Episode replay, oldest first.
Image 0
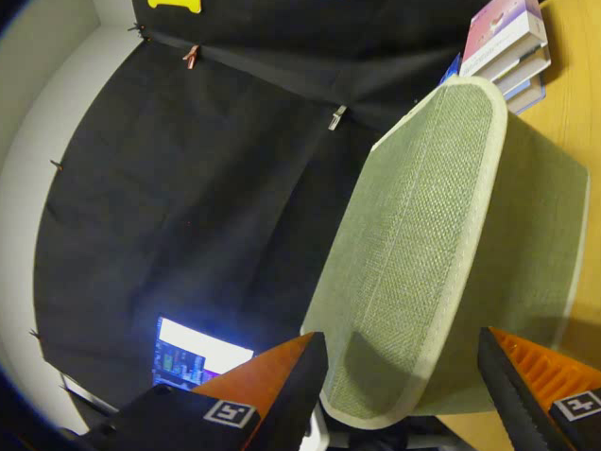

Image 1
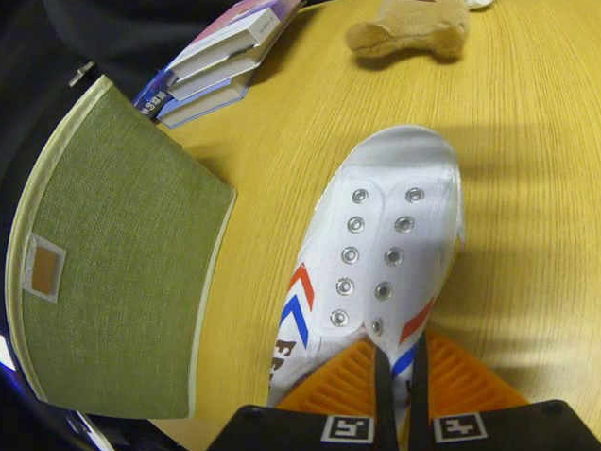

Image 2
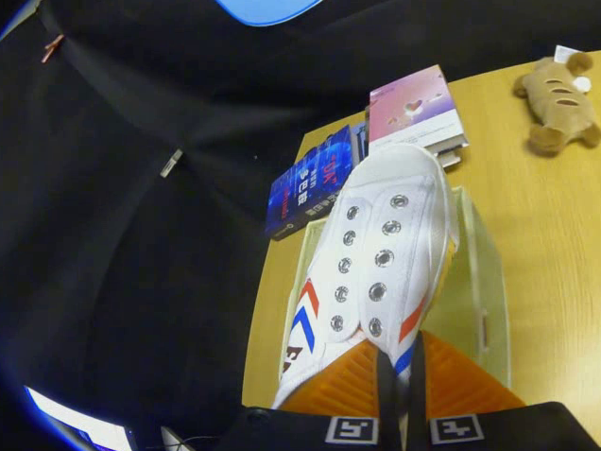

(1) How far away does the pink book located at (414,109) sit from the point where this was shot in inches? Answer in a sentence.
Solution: The distance between the lens and the pink book located at (414,109) is 17.9 inches.
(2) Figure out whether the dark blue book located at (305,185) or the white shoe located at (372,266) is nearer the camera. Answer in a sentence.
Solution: The nearer to the camera, of the white shoe located at (372,266) and the dark blue book located at (305,185), is the white shoe.
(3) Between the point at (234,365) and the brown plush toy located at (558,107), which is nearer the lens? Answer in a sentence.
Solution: Of the brown plush toy located at (558,107) and the point at (234,365), the lower depth value goes to the brown plush toy located at (558,107).
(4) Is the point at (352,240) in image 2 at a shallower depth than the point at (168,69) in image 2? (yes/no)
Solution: yes
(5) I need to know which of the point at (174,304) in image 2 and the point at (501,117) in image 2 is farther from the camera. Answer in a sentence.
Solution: As for the point at (174,304) in image 2 and the point at (501,117) in image 2, the farther away is the point at (174,304) in image 2.
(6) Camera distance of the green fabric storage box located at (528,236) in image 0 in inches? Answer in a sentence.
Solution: The camera's distance to the green fabric storage box located at (528,236) in image 0 comes out to 7.1 inches.
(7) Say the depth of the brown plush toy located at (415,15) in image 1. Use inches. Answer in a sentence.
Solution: The range from the camera to the brown plush toy located at (415,15) in image 1 is 8.4 inches.
